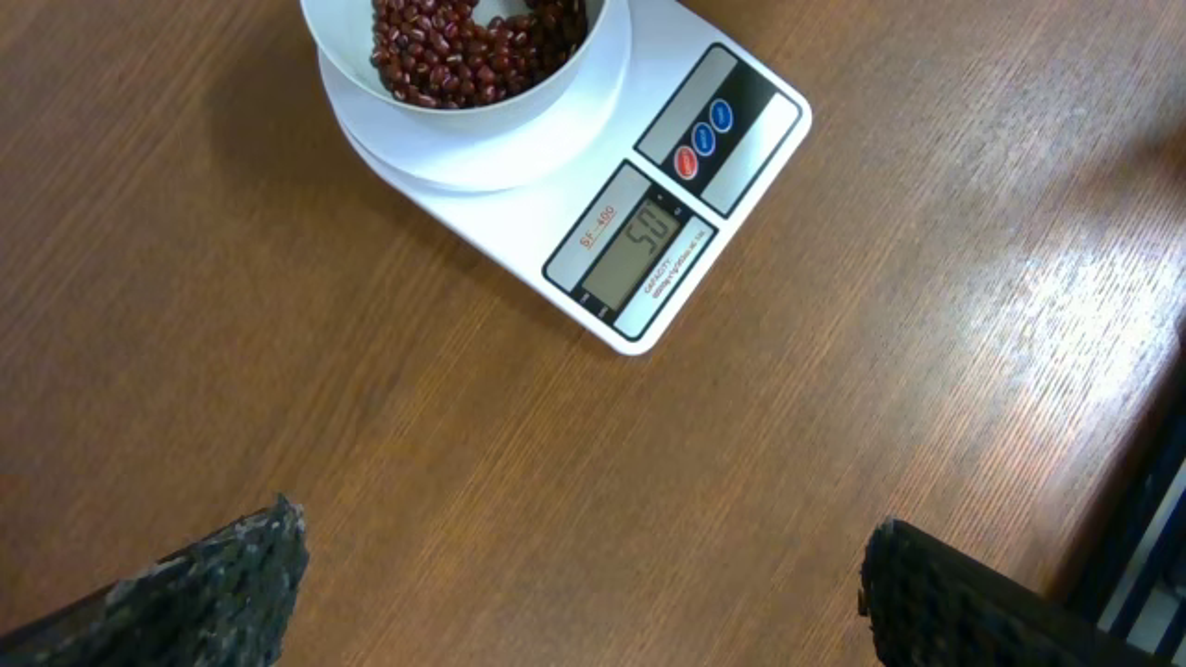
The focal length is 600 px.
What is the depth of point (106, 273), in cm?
30.2
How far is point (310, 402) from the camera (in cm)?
29.4
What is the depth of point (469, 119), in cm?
23.4
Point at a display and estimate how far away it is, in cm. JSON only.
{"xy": [649, 232], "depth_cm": 28.3}
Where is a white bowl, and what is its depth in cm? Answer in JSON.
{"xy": [343, 45], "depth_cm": 24.3}
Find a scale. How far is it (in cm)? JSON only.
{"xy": [603, 197], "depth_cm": 28.1}
